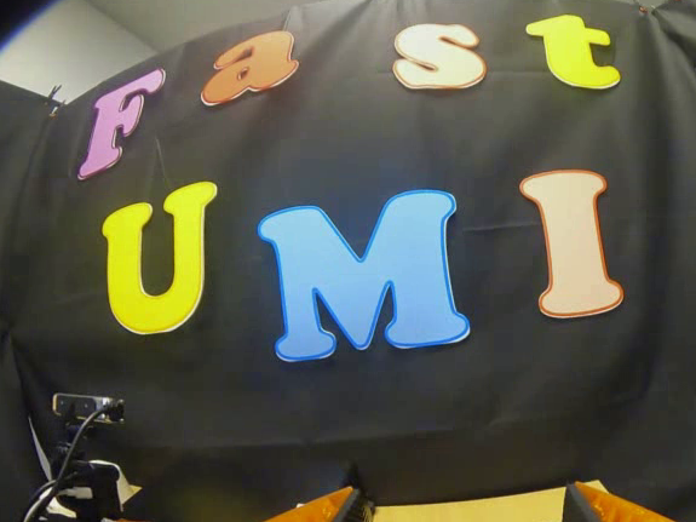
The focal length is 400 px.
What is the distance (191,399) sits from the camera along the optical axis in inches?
27.35

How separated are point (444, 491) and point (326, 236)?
575 mm

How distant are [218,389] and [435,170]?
2.001 ft

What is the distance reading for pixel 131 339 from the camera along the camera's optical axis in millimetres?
729

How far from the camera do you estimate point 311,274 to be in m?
0.687

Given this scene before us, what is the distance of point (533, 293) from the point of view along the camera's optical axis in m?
0.612

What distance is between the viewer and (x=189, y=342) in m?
0.708

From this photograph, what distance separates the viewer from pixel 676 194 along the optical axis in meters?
0.550

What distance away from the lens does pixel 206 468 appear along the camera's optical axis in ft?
2.210

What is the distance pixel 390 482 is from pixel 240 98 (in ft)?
3.056

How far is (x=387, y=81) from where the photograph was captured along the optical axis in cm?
71.6

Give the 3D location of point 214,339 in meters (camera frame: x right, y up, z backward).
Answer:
(-0.261, -0.154, -0.701)

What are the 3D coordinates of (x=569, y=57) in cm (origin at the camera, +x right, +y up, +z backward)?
(43.1, 55.4, -65.9)

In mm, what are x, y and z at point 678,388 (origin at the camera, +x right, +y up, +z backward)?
(610, -250, -493)

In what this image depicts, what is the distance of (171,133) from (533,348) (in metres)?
0.913

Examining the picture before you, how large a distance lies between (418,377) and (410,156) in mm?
447

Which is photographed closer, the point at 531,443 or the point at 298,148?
the point at 531,443

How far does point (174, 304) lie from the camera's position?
713 mm

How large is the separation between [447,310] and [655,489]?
23.51 inches

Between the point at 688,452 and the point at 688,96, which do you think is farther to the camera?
the point at 688,96
